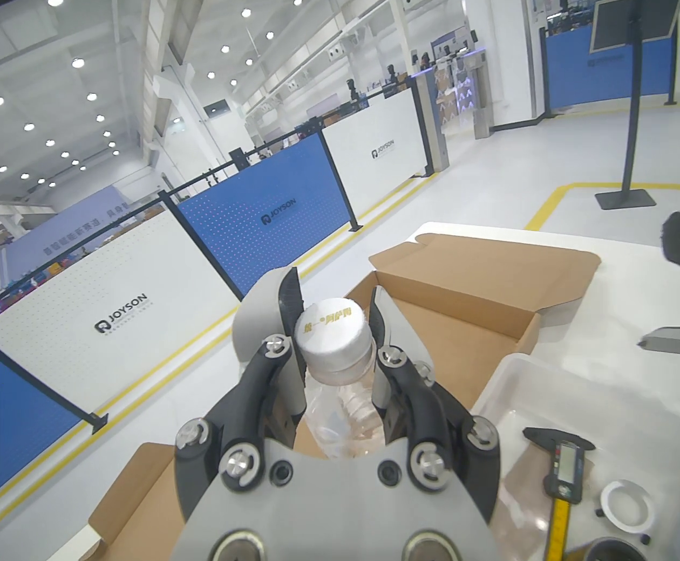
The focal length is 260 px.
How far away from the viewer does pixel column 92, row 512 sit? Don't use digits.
four feet

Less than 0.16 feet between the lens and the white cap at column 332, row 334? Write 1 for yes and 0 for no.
0

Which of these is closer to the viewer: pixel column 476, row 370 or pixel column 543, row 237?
pixel column 476, row 370

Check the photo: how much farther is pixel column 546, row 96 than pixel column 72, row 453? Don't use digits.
five feet

